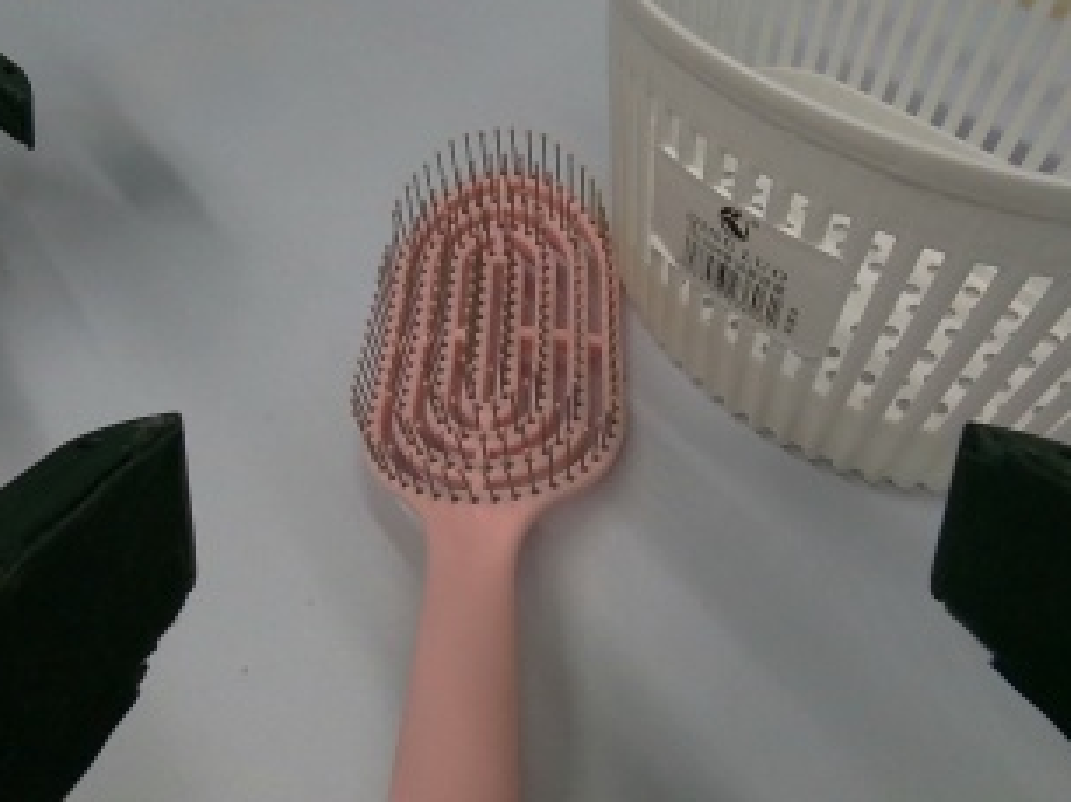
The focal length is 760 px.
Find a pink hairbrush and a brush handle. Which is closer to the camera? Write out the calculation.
Pink hairbrush: pixel (488, 408), depth ≈ 20.1 cm
Brush handle: pixel (456, 758), depth ≈ 14.2 cm
Depths: 14.2 < 20.1
Closer: brush handle
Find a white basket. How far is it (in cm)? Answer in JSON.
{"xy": [922, 180], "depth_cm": 11.9}
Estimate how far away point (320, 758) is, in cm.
17.0
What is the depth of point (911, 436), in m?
0.168
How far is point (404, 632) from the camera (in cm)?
18.4
